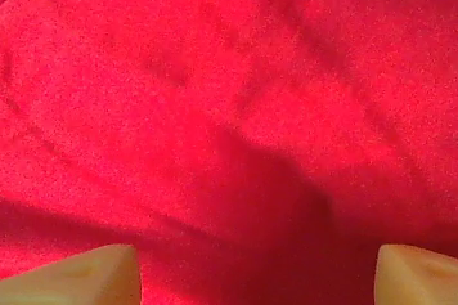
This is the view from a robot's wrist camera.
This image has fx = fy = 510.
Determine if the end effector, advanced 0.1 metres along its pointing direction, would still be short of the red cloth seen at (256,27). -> No
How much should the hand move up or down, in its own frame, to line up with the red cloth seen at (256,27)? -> Up 0.025 metres
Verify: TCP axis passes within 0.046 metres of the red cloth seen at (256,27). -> Yes
